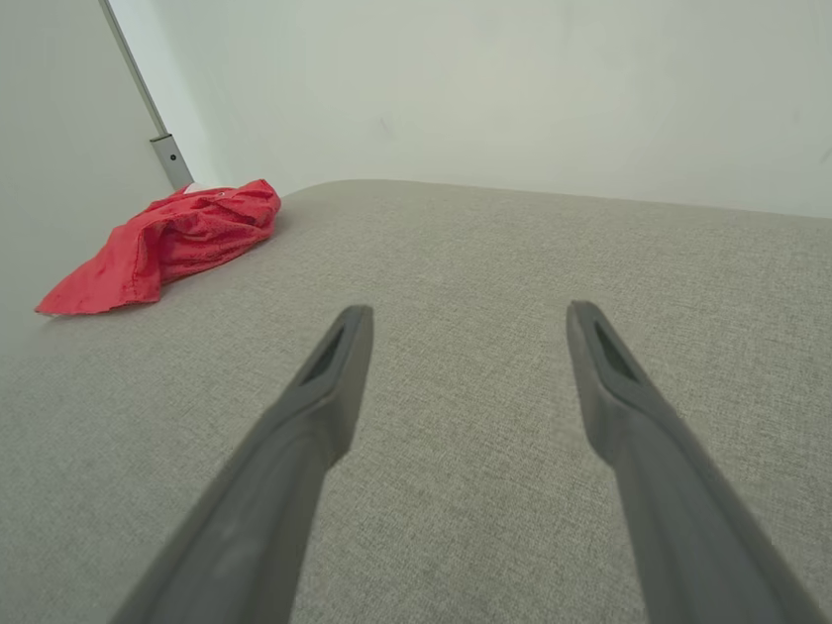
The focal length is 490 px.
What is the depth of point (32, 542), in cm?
23.1
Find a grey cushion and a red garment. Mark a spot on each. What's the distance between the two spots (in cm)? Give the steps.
Grey cushion: at (694, 307), depth ≈ 26.2 cm
Red garment: at (169, 243), depth ≈ 40.5 cm
Gap in the image plane ≈ 38.2 cm
Depth gap = 40.5 − 26.2 = 14.3 cm
Distance = √(gap in the image plane² + depth gap²) = √(38.2² + 14.3²) = 40.8 cm
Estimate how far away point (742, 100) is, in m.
0.480
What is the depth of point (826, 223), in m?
0.336
